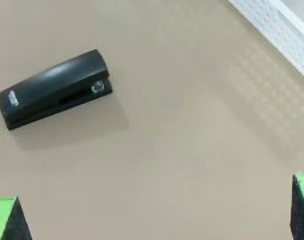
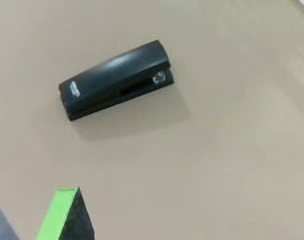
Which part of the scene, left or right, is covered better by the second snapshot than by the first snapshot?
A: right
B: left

B

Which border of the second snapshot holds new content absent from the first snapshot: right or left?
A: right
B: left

B

